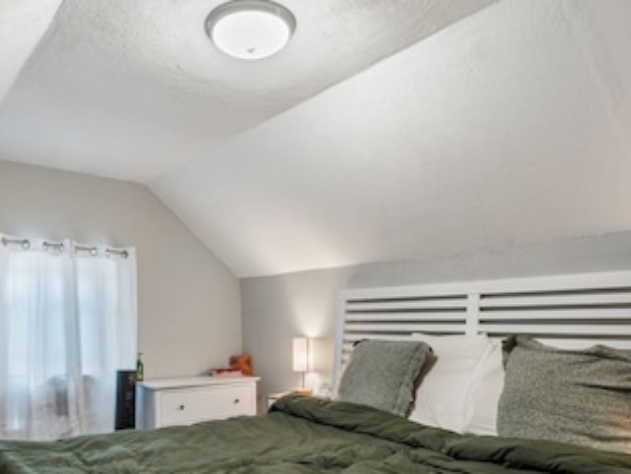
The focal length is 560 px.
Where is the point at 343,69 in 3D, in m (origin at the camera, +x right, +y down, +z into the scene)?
(0.10, -0.67, 2.45)

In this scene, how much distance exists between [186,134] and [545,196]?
1.87 m

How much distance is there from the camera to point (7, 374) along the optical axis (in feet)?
10.7

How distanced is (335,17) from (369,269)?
1.95 metres

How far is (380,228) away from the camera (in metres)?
3.39

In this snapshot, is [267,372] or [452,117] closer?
[452,117]

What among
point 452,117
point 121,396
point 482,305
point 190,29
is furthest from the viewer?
point 121,396

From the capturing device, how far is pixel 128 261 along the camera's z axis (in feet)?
12.8

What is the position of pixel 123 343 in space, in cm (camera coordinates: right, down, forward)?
(-136, 76, 379)

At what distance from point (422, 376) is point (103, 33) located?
2141 millimetres

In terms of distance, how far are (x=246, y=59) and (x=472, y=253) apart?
165 cm

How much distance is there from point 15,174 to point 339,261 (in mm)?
2205

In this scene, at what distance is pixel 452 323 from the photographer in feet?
10.4

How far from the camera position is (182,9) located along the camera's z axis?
1.97 metres

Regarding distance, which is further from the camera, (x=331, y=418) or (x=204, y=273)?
(x=204, y=273)

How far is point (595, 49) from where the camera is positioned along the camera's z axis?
2084mm

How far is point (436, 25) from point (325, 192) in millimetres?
1346

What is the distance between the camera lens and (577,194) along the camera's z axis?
261 cm

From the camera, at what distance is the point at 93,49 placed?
222 cm

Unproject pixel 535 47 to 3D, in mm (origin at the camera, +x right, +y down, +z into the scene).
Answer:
(757, -645, 2151)

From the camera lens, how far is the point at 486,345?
2817 millimetres

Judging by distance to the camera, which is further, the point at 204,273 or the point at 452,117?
the point at 204,273

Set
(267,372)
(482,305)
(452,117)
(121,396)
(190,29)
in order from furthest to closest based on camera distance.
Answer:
1. (267,372)
2. (121,396)
3. (482,305)
4. (452,117)
5. (190,29)
